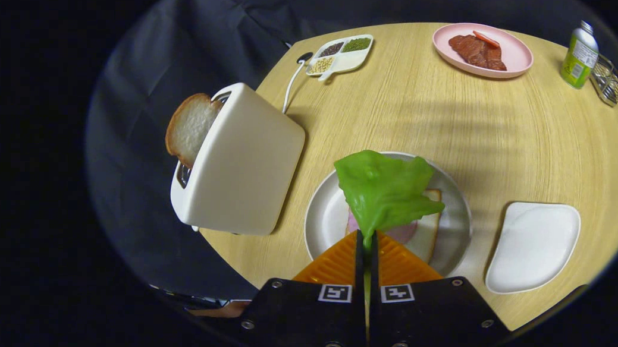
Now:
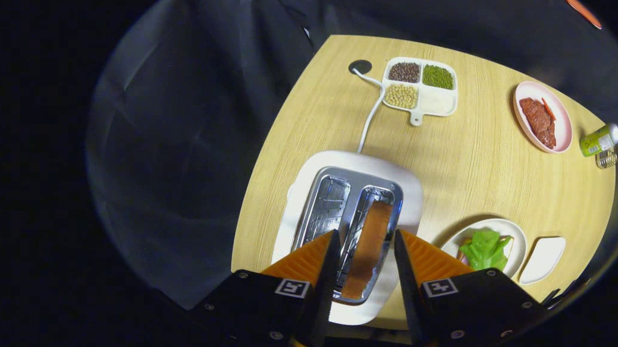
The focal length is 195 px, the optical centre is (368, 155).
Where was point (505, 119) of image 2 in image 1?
[427, 58]
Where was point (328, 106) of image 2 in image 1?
[276, 89]
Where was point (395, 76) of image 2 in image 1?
[323, 54]
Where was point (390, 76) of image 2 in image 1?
[319, 56]
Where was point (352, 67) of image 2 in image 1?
[300, 59]
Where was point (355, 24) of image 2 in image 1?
[323, 30]
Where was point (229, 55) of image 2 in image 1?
[228, 71]
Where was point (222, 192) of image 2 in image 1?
hidden
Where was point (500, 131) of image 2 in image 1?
[418, 68]
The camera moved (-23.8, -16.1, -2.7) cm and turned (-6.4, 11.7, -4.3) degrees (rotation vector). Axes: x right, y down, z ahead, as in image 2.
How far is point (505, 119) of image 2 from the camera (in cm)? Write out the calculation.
Same point in image 1: (427, 58)
Lens distortion: too large to triangulate
Estimated depth ≈ 35.3 cm
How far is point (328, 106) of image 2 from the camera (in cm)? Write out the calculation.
Same point in image 1: (276, 89)
Lens distortion: too large to triangulate
Estimated depth ≈ 41.5 cm
